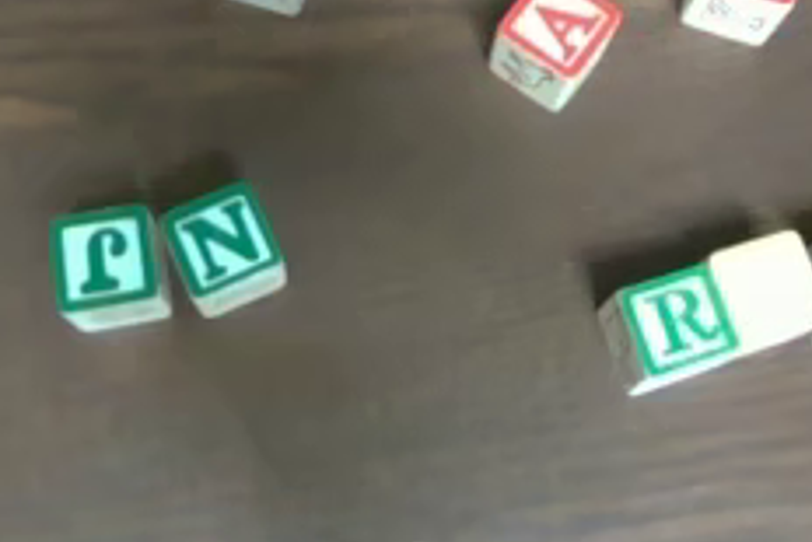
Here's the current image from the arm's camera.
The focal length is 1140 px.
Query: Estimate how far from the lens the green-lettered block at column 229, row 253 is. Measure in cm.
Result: 34 cm
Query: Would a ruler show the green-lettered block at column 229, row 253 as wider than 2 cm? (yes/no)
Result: Yes
